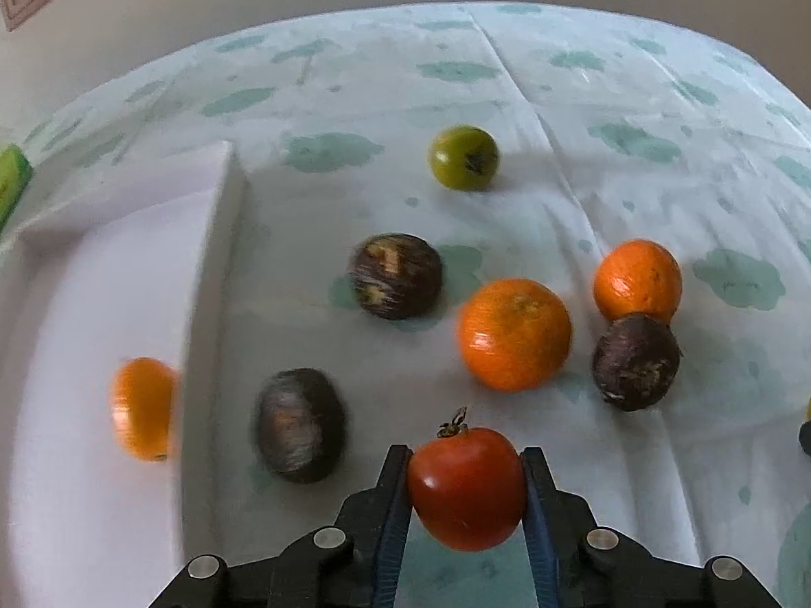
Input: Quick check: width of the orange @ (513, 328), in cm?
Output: 4.1 cm
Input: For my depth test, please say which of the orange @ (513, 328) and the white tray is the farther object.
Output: the white tray
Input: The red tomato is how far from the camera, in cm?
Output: 9.9 cm
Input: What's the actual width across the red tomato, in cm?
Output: 3.1 cm
